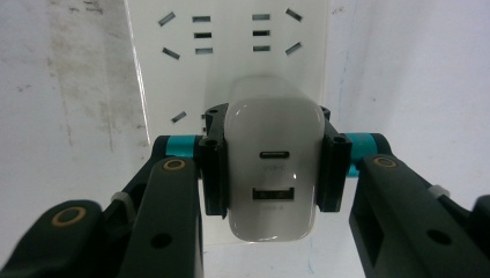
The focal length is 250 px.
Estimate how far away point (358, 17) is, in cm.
13.7
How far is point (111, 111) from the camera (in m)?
0.14
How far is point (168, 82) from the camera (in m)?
0.11
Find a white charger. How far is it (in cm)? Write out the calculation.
Location: (272, 168)
Edge pixels: (229, 159), (319, 159)
Apparent span = 319 − 229 = 90 px
Real span ≈ 2.8 cm
Distance = focal length × real span / apparent span = 250 × 2.8 / 90 = 7.8 cm
